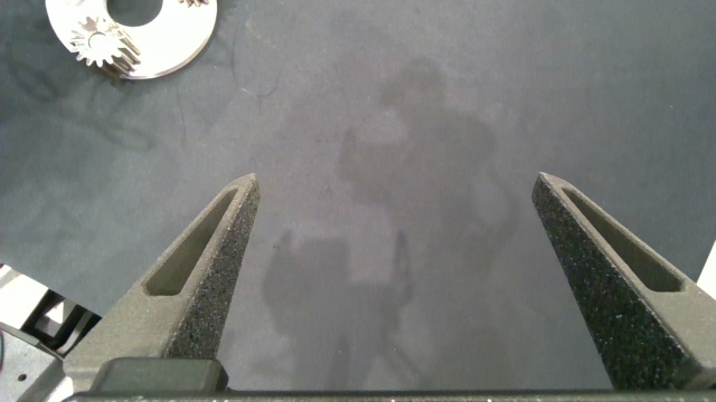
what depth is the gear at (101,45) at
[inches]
approximately 11.2 in

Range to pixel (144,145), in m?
approximately 0.316 m

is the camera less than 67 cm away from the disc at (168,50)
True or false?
true

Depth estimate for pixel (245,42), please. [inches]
approximately 13.1 in

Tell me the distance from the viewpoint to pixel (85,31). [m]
approximately 0.283 m

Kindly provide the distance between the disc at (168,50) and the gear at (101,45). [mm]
approximately 50 mm

